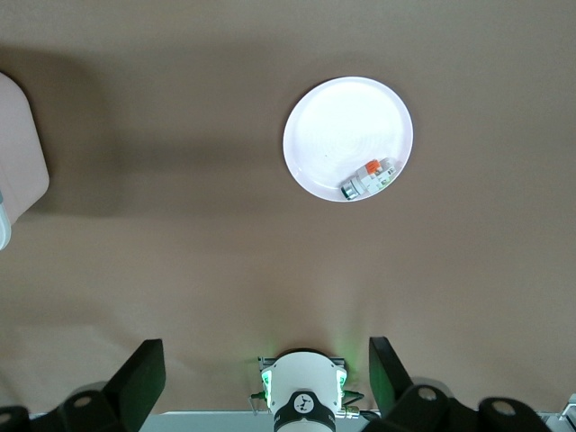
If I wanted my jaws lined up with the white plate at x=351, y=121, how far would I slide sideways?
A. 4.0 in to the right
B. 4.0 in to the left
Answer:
A
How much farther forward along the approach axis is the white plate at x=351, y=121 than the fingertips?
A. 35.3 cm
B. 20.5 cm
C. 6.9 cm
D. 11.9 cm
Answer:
A
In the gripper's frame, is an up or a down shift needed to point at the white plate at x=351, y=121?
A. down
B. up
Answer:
B
